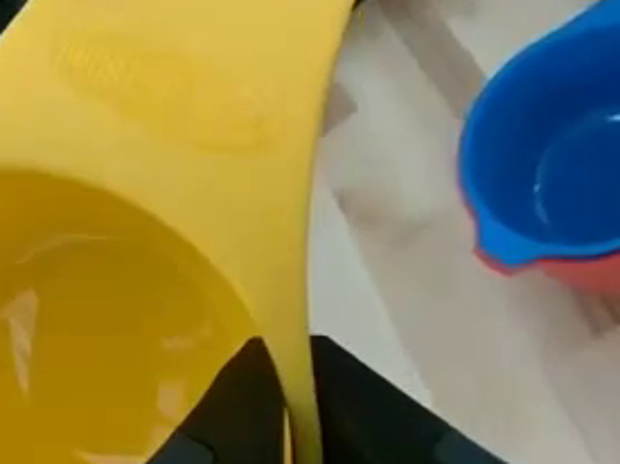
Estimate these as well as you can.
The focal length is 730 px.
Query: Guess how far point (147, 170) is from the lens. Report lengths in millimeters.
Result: about 96 mm
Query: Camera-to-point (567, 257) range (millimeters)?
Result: about 232 mm
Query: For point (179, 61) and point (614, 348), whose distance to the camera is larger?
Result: point (614, 348)
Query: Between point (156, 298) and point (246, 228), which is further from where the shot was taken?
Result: point (156, 298)
